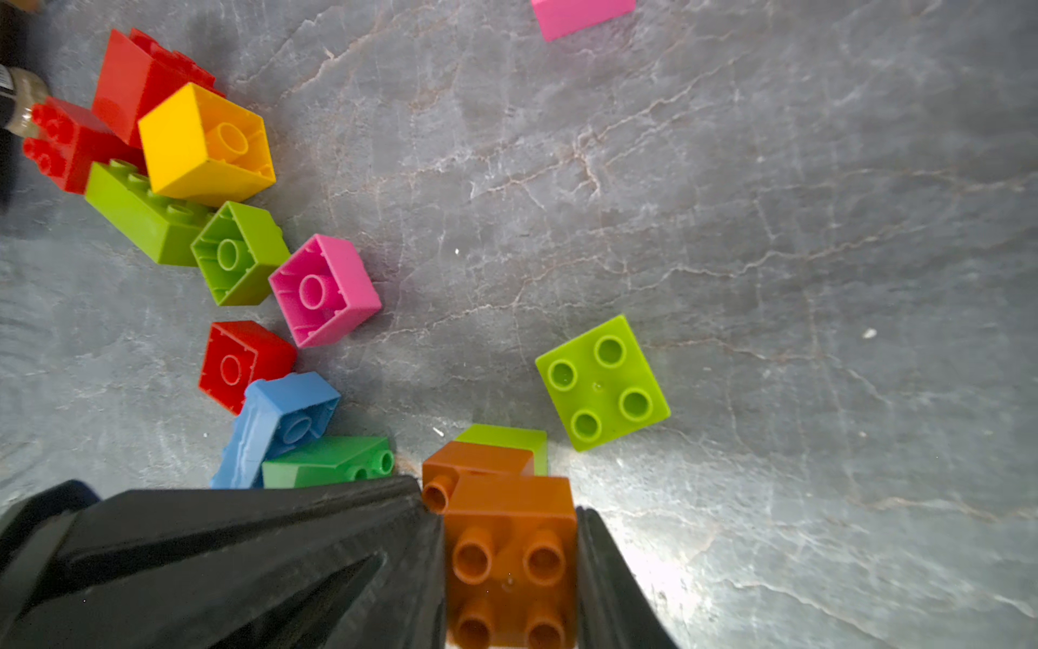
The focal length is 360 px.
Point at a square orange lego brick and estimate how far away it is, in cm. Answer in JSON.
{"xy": [510, 517], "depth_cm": 8.4}
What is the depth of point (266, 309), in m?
0.19
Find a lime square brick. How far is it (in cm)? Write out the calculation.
Pixel: (603, 388)
Endpoints: (556, 407), (647, 365)
Size in the image = √((647 - 556)² + (407 - 365)²) = 100 px
Actual size ≈ 3.1 cm
Depth = focal length · actual size / size in the image = 360 · 3.1 / 100 = 11.2 cm
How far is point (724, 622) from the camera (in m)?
0.12
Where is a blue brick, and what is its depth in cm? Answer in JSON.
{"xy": [290, 406], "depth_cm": 14.9}
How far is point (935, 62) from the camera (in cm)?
9.9
